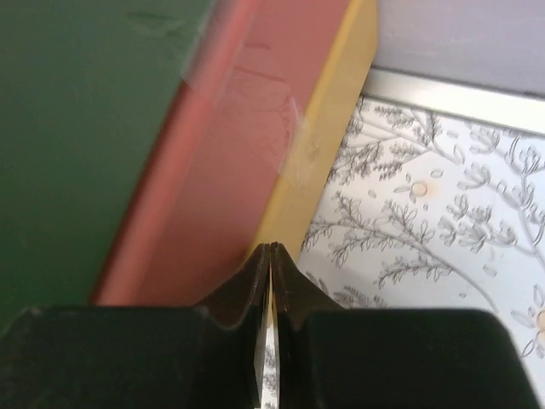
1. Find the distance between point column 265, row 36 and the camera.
0.117 meters
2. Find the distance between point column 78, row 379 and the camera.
0.030 meters
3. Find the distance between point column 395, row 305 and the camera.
0.194 meters
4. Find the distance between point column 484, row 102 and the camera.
0.205 meters
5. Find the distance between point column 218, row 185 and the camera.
0.119 meters
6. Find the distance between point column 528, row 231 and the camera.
0.179 meters
